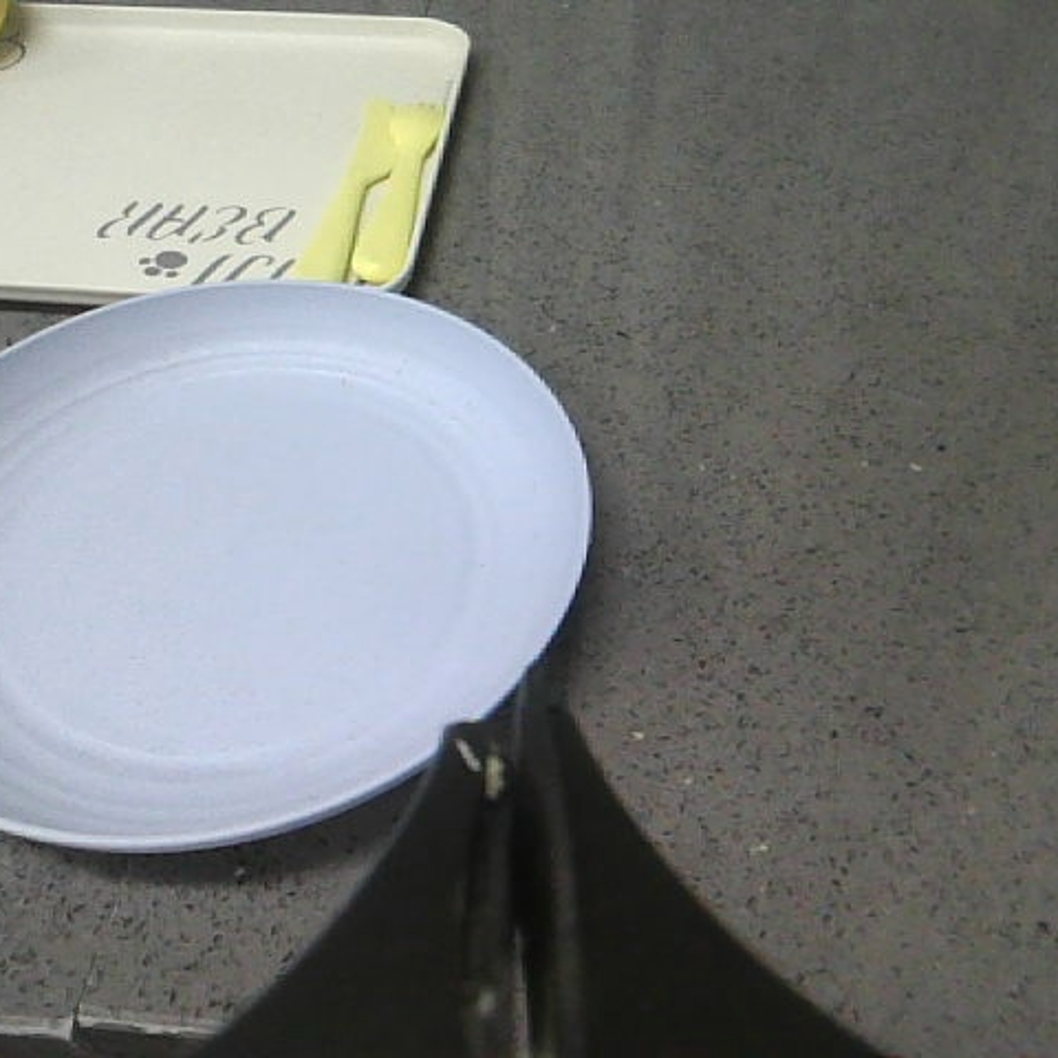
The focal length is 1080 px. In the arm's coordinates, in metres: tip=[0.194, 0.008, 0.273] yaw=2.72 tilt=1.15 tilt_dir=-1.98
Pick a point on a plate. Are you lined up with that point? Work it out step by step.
Plate: pixel (177, 583)
Where the gripper would land if lowered vertically: below the picture
Gap right in the picture ~ -0.111 m
Gap up in the picture ~ 0.170 m
Picture right, in the arm's axes = (cos(yaw), sin(yaw)) = (cos(2.72), sin(2.72)) = (-0.912, 0.409)
Picture up, in the arm's axes = (-sin(yaw), cos(yaw)) = (-0.409, -0.912)
Move = gap right * picture right + gap up * picture up = -0.111 * (-0.912, 0.409) + 0.170 * (-0.409, -0.912) = (0.032, -0.200) m
Goal = tip + move = (0.194, 0.008) + (0.032, -0.200) = (0.226, -0.192) m
Distance to move = sqrt(0.032**2 + (-0.200)**2) = 0.203 m
Lined up (within 0.02 m)? 0.203 >= 0.02, so no
